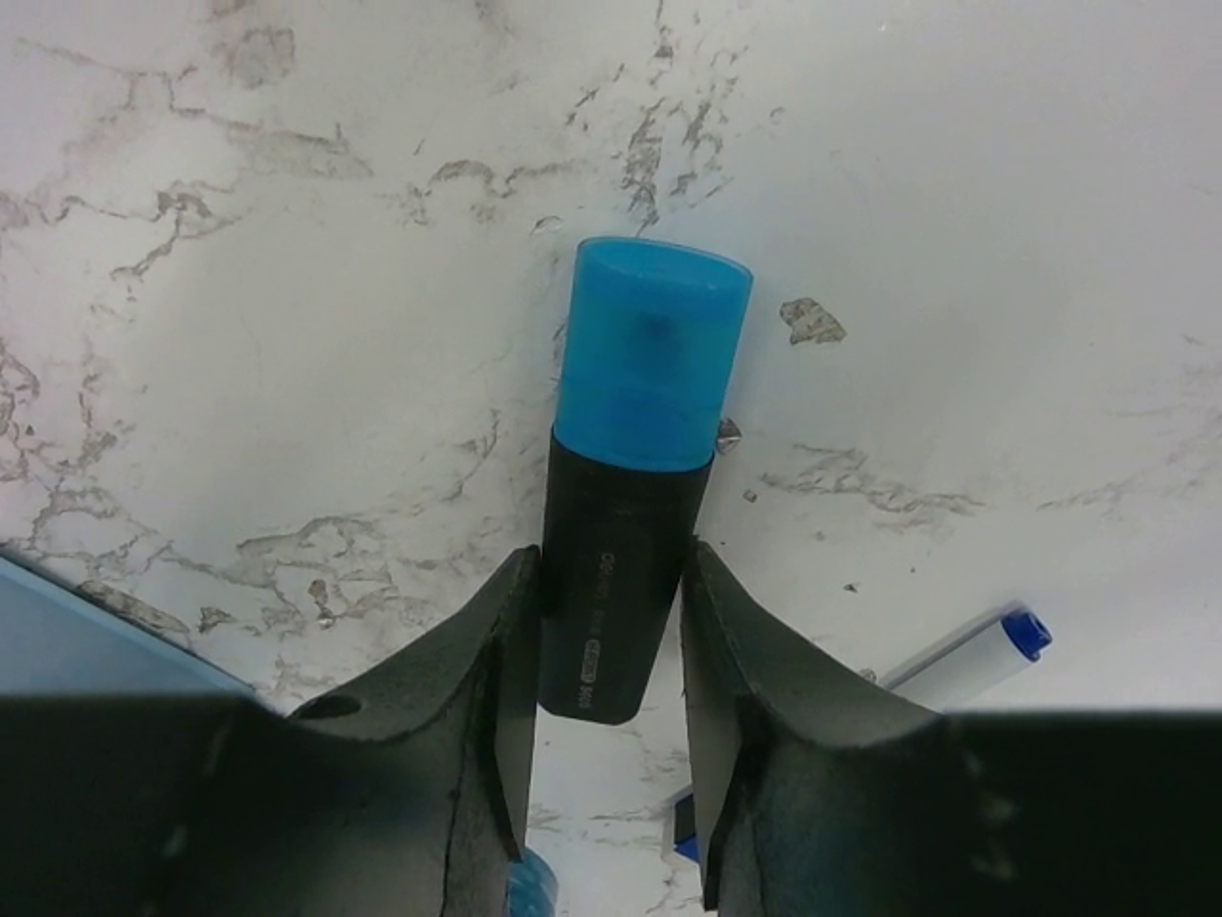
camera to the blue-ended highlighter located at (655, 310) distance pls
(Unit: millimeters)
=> 106 mm
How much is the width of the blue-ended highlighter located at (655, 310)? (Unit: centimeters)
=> 2.6 cm
